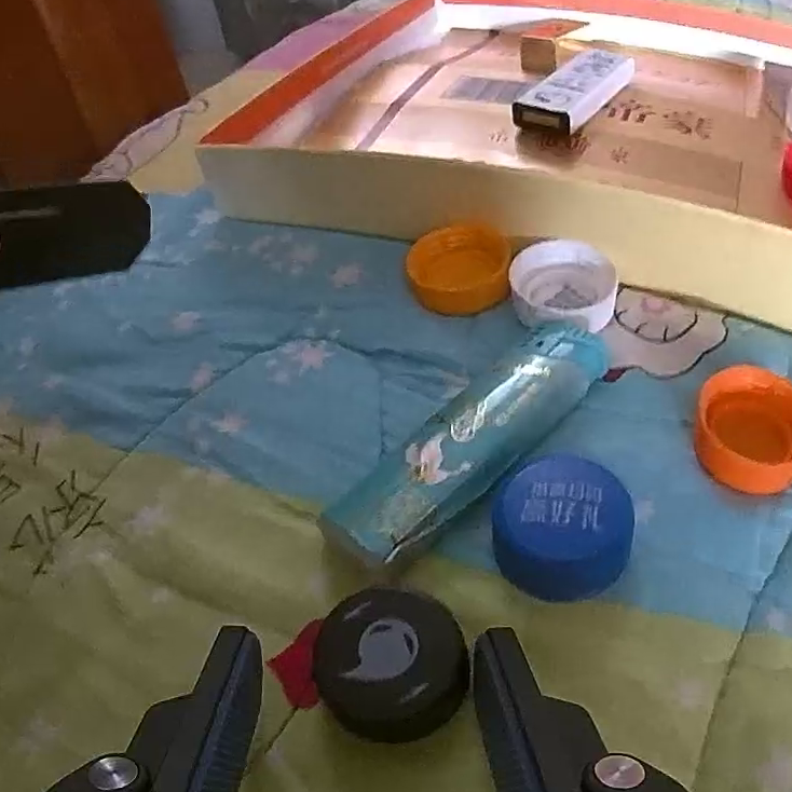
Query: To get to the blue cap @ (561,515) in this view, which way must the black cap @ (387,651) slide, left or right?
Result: Right.
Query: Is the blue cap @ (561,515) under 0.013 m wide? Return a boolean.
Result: False
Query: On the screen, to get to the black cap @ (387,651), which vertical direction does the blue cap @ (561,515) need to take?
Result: Down.
